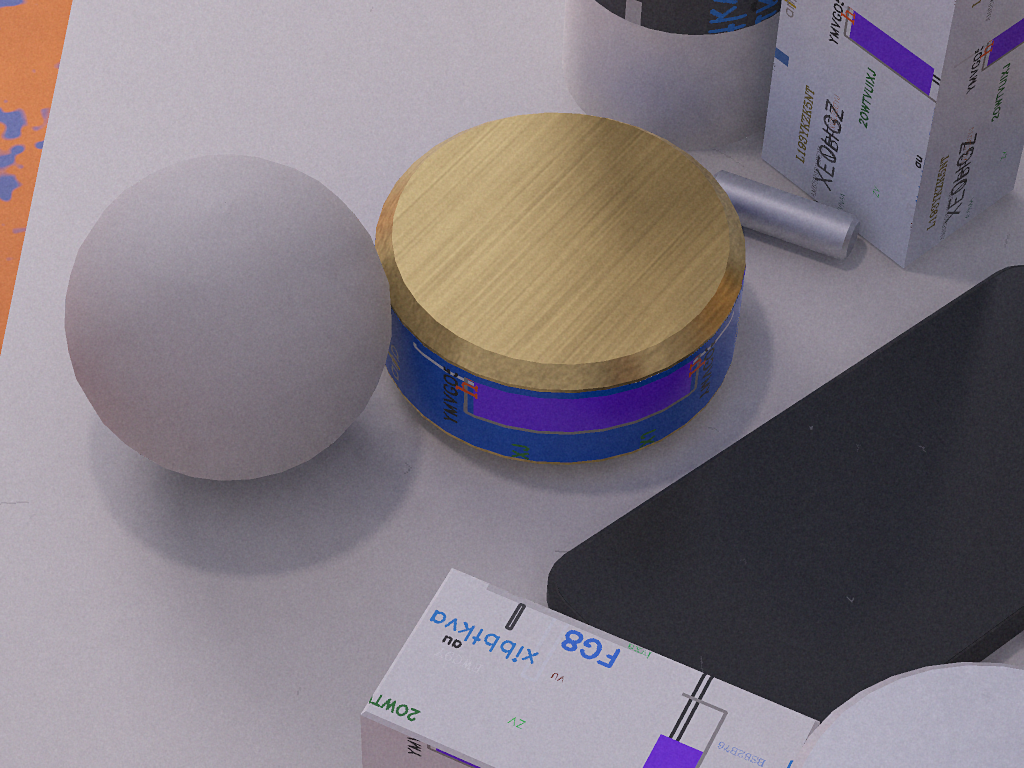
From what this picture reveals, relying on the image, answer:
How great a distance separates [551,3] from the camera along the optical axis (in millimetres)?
740

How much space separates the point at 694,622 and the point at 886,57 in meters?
0.139

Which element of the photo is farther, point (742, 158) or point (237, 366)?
point (742, 158)

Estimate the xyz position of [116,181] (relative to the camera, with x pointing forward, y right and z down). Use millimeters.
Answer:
(696, -98, -50)

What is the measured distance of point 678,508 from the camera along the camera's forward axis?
2.056 feet

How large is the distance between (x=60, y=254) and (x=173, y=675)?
12.6cm

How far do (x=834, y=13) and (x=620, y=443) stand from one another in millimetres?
112

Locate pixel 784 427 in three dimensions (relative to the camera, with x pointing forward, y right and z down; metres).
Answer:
(0.642, 0.062, 0.010)

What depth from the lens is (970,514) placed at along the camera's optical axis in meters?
0.627

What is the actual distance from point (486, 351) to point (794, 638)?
92mm

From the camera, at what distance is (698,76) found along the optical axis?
2.254 feet

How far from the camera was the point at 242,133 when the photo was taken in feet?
2.321

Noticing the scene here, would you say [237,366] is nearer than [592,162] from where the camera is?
Yes

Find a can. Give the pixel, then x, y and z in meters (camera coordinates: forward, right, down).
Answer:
(560, 287), at (0.631, 0.011, -0.022)

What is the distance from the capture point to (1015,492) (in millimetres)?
631

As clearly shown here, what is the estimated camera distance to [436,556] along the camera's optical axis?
627 mm

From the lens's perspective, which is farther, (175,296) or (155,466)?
(155,466)

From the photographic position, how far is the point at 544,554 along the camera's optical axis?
628mm
